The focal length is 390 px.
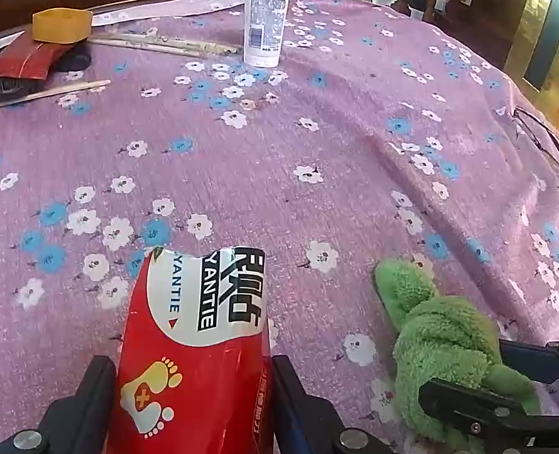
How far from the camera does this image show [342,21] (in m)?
0.639

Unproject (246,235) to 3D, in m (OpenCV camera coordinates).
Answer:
(-0.022, 0.006, 0.257)

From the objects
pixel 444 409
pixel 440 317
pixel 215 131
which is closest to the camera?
pixel 444 409

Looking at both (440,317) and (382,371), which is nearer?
(440,317)

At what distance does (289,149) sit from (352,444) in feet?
0.916

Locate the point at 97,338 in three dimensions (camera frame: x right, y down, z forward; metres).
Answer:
(-0.099, 0.061, 0.189)

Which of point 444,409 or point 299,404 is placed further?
point 444,409

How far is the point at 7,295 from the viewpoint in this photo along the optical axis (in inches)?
7.59

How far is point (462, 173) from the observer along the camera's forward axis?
0.360 metres

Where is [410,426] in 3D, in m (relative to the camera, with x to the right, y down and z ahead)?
(0.076, 0.102, 0.180)

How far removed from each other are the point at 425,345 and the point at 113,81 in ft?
1.291

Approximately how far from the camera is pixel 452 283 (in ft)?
0.853

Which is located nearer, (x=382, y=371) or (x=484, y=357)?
(x=484, y=357)

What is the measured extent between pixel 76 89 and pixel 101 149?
0.126 m

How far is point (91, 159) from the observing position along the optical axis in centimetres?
28.7

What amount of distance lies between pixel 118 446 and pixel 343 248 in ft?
0.674

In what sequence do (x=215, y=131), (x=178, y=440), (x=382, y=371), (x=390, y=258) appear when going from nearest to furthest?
(x=178, y=440)
(x=382, y=371)
(x=390, y=258)
(x=215, y=131)

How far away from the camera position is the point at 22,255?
21.4 centimetres

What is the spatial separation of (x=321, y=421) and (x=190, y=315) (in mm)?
44

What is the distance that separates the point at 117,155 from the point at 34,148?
8.4cm

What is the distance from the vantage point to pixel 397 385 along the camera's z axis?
0.187m

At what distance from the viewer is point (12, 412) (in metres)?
0.148

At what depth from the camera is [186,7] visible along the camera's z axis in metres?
0.560
